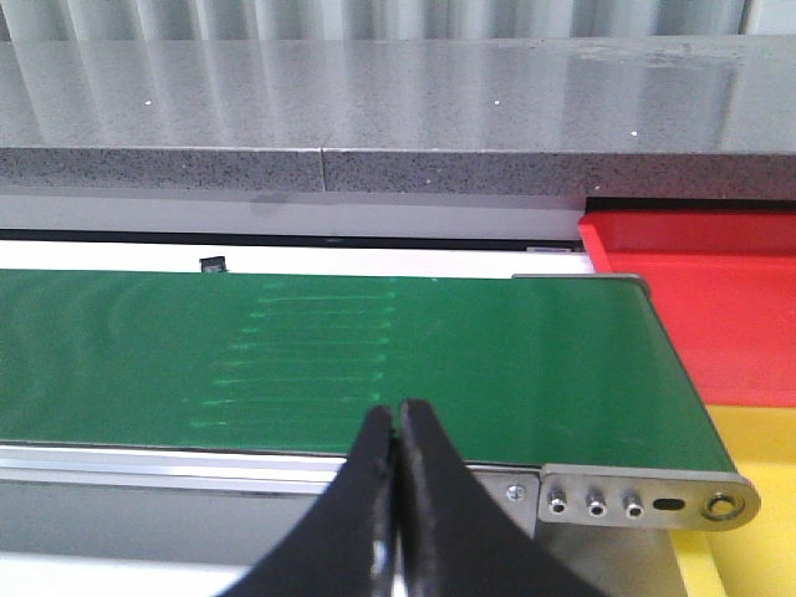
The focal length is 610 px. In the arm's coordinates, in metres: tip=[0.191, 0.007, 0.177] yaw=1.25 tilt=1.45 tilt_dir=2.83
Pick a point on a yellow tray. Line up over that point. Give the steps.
Yellow tray: pixel (746, 547)
Going straight down, the gripper lands: below the picture
Gap right in the picture: about 0.146 m
Gap up in the picture: about 0.106 m
Picture right, in the arm's axes = (cos(yaw), sin(yaw)) = (cos(1.25), sin(1.25)) = (0.315, 0.949)
Picture up, in the arm's axes = (-sin(yaw), cos(yaw)) = (-0.949, 0.315)
Move = gap right * picture right + gap up * picture up = 0.146 * (0.315, 0.949) + 0.106 * (-0.949, 0.315) = (-0.055, 0.172) m
Target = tip + move = (0.191, 0.007) + (-0.055, 0.172) = (0.136, 0.179) m
Distance to move = sqrt((-0.055)^2 + 0.172^2) = 0.181 m
Already lined up (within 0.02 m)? 0.181 >= 0.02, so no
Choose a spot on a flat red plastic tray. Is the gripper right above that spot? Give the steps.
Flat red plastic tray: pixel (697, 300)
Going straight down, the gripper lands: below the picture
Gap right in the picture: about 0.212 m
Gap up in the picture: about 0.320 m
Picture right, in the arm's axes = (cos(yaw), sin(yaw)) = (cos(1.25), sin(1.25)) = (0.315, 0.949)
Picture up, in the arm's axes = (-sin(yaw), cos(yaw)) = (-0.949, 0.315)
Move = gap right * picture right + gap up * picture up = 0.212 * (0.315, 0.949) + 0.320 * (-0.949, 0.315) = (-0.237, 0.302) m
Target = tip + move = (0.191, 0.007) + (-0.237, 0.302) = (-0.046, 0.309) m
Distance to move = sqrt((-0.237)^2 + 0.302^2) = 0.384 m
Lined up (within 0.02 m)? 0.384 >= 0.02, so no
